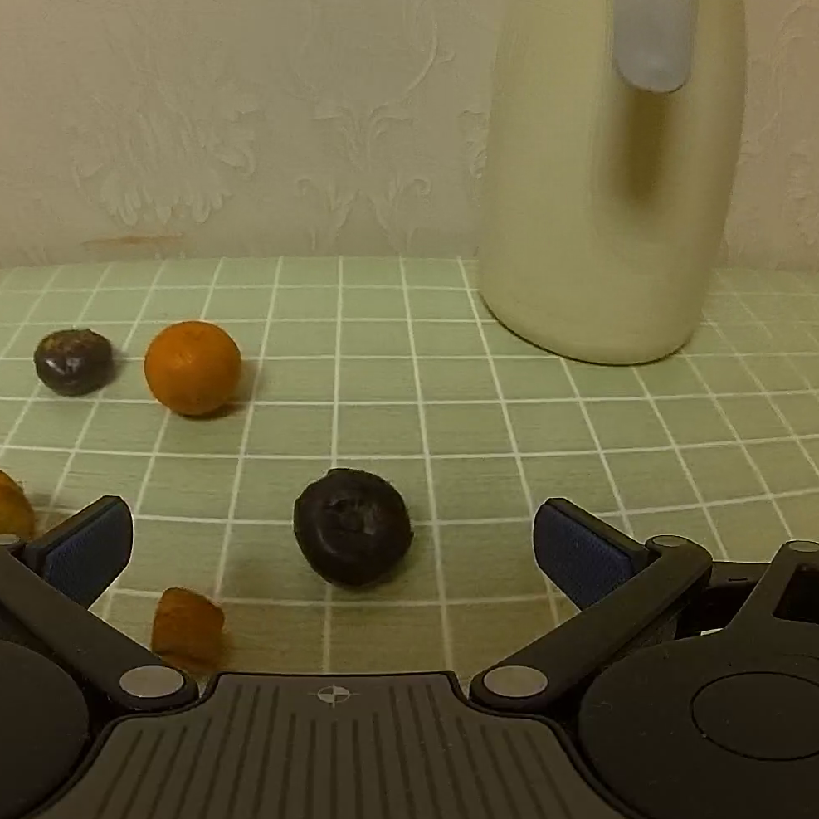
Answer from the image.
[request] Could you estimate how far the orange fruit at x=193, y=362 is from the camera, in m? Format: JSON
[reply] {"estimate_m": 0.260}
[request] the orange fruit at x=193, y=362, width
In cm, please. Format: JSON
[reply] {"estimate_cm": 4.3}
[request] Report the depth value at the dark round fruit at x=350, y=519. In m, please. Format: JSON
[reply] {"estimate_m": 0.198}
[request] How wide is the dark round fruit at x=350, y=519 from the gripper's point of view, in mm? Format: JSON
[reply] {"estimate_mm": 38}
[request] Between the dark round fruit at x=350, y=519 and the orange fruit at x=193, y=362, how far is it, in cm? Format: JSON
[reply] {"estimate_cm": 10.3}
